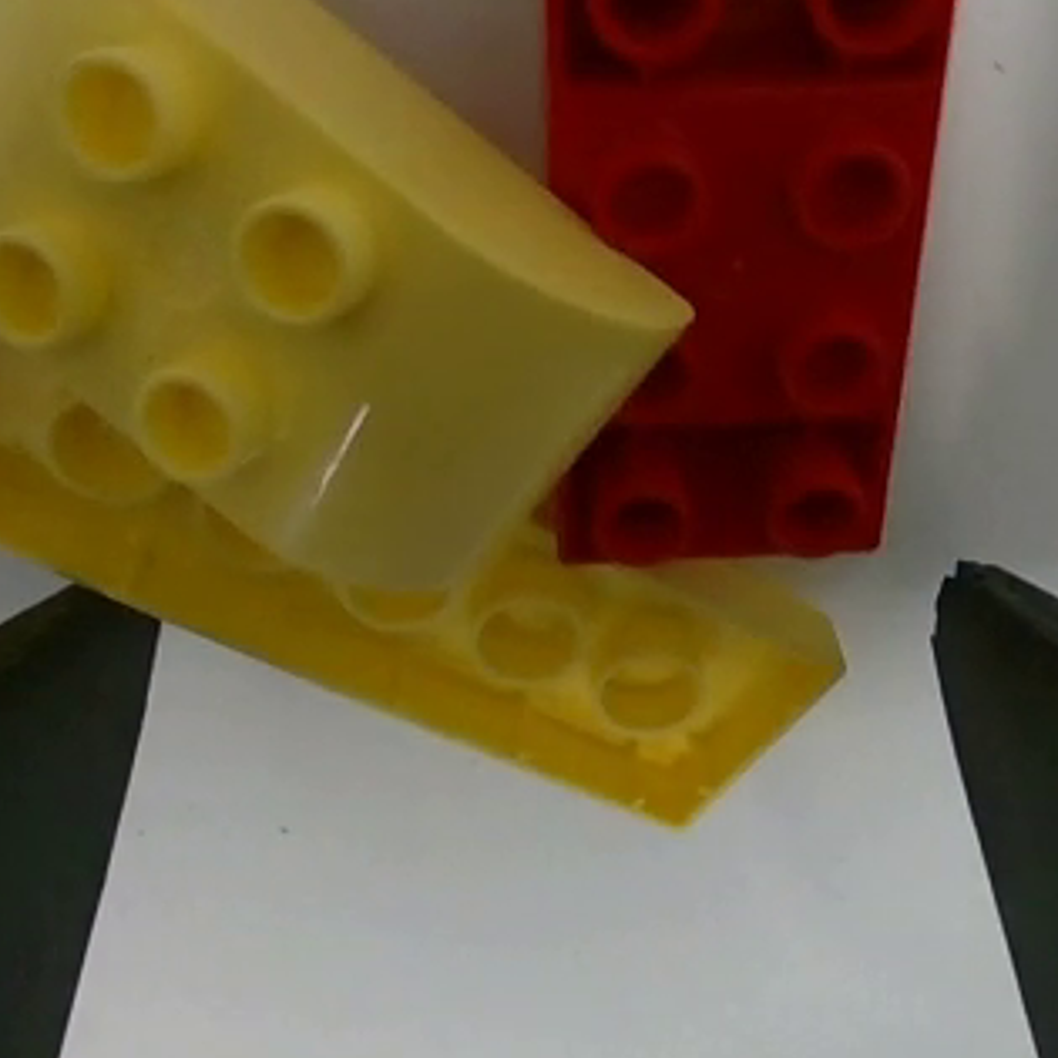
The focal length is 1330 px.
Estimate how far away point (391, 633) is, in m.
0.140
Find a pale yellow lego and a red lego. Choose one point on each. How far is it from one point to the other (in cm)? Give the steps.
Pale yellow lego: pixel (189, 196), depth ≈ 9.9 cm
Red lego: pixel (743, 25), depth ≈ 10.2 cm
Gap in the image plane ≈ 4.4 cm
Depth gap = 10.2 - 9.9 = 0.3 cm
Distance = √(gap in the image plane² + depth gap²) = √(4.4² + 0.3²) = 4.4 cm
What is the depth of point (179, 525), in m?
0.132
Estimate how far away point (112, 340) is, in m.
0.104
